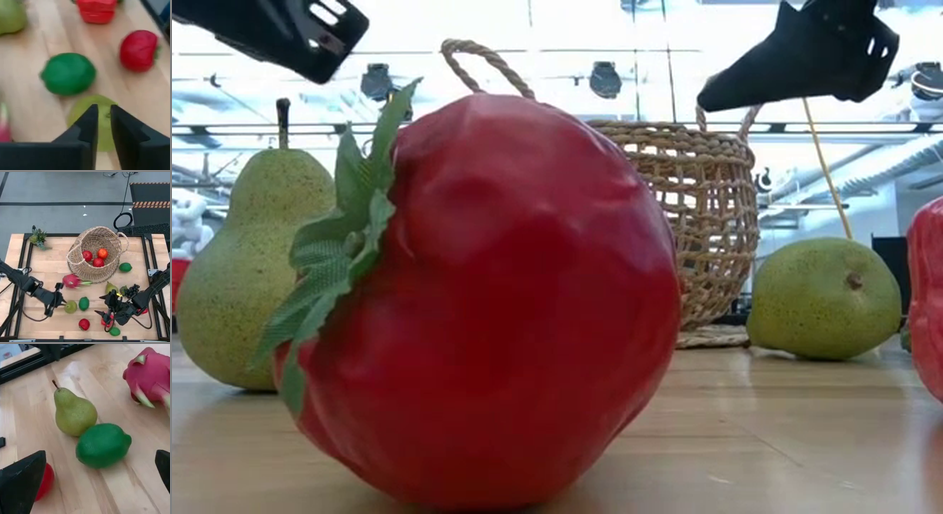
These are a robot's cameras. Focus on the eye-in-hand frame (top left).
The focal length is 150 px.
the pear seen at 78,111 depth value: 7.4 in
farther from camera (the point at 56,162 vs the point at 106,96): the point at 106,96
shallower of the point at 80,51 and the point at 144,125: the point at 144,125
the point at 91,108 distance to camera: 3.8 in
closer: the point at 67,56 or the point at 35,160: the point at 35,160
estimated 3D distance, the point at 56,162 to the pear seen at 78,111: 6.1 in
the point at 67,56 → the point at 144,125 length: 7.1 in
